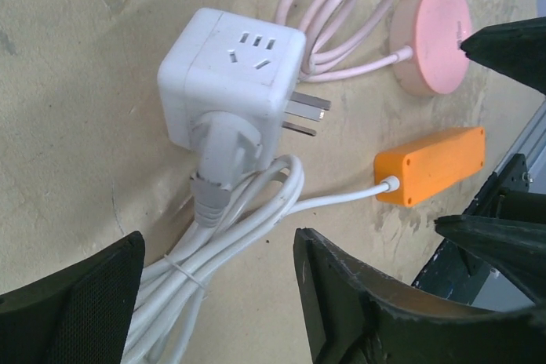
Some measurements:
Q1. If the orange plastic power strip and the white plug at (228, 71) were slid sideways until both sat on one line of sight from the camera, which would be hidden behind the other, the orange plastic power strip or the white plug?
A1. the orange plastic power strip

Q2. Subtracting the camera distance of the white plug from that of the orange plastic power strip, is the result positive or negative?
A2. positive

Q3. If the orange plastic power strip is nudged a bit to the left in the camera view, does the horizontal gap between it and the white plug shrink?
A3. yes

Q4. Horizontally in the camera view, the space between the white plug and the orange plastic power strip lies on which side of the white plug, right or left?
A4. right

